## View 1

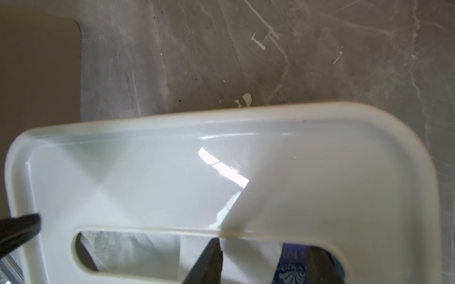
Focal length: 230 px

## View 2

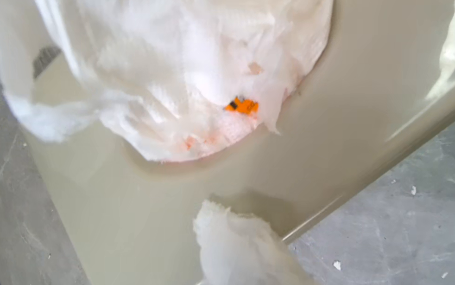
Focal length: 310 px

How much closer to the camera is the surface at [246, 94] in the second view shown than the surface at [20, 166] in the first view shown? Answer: 3.5 cm.
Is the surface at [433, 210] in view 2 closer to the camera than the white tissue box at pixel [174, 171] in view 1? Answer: No.
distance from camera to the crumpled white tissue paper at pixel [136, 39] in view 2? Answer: About 9.0 cm.
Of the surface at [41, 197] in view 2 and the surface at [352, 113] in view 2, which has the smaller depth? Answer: The surface at [352, 113] in view 2.
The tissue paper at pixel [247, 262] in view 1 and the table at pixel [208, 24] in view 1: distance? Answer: About 15.1 cm.
